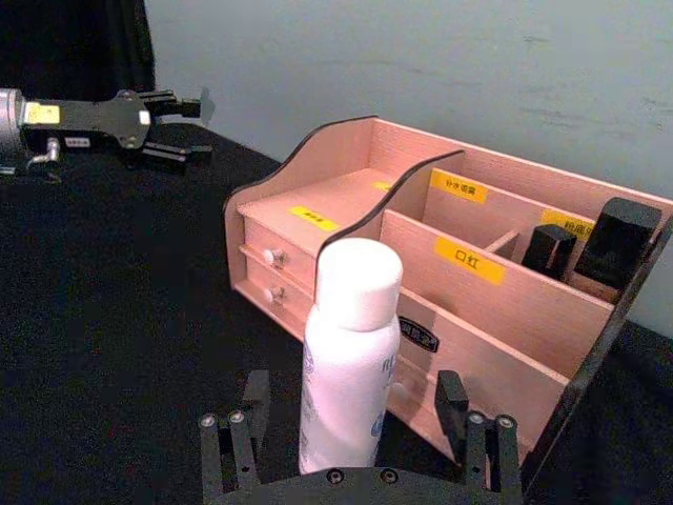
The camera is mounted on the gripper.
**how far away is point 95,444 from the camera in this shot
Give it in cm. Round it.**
Looks like 25 centimetres.

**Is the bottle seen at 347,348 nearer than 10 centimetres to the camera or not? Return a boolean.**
false

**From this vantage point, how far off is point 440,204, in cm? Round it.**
Approximately 34 centimetres.

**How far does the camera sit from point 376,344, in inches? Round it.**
Maybe 7 inches.

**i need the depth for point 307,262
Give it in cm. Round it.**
Roughly 31 centimetres.

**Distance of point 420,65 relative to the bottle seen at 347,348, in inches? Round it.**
Somewhere around 16 inches.

